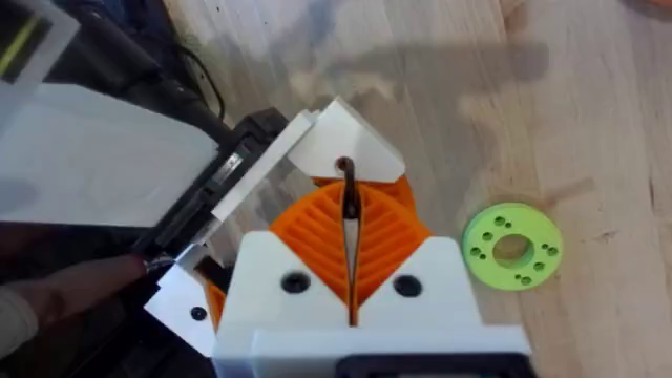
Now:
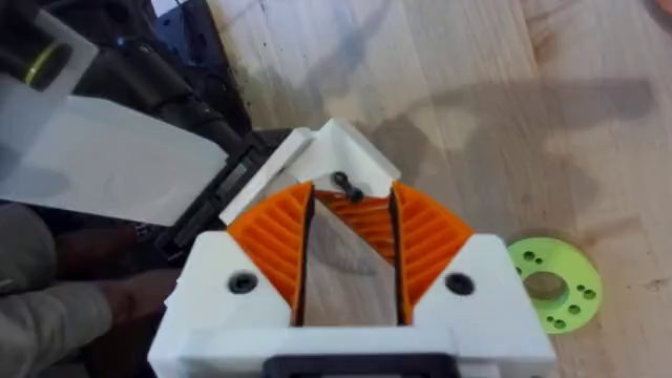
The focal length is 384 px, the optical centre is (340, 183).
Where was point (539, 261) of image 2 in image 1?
[508, 225]
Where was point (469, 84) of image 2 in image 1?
[441, 54]
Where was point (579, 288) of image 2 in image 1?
[543, 246]
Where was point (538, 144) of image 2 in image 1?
[506, 113]
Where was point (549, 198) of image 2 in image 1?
[516, 165]
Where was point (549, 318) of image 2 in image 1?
[517, 276]
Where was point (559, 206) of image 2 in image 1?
[524, 172]
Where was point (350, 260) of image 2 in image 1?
hidden
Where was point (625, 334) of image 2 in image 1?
[578, 283]
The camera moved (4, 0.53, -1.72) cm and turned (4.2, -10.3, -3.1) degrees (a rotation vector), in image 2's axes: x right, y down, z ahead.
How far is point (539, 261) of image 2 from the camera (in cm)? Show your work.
Match in image 1: (508, 225)
Lens distortion: small
Without the rotation = (508, 225) rotated by (-4.2, 10.3, 3.1) degrees = (597, 272)
Parallax in x = 597 − 539 = 58 px
Pixels from centre = 597 − 340 = 257 px
Depth = (focal length × move right − pixels from centre × move ahead) / parallax = (384 × 4 − 257 × (-1.72)) / 58 = (1536 − (-442.04)) / 58 = 1978.04 / 58 = 34.1 cm
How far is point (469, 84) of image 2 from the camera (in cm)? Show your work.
Match in image 1: (441, 54)
Lens distortion: small
Without the rotation = (441, 54) rotated by (-4.2, 10.3, 3.1) degrees = (523, 85)
Parallax in x = 523 − 469 = 54 px
Pixels from centre = 523 − 340 = 183 px
Depth = (focal length × move right − pixels from centre × move ahead) / parallax = (384 × 4 − 183 × (-1.72)) / 54 = (1536 − (-314.76)) / 54 = 1850.76 / 54 = 34.3 cm
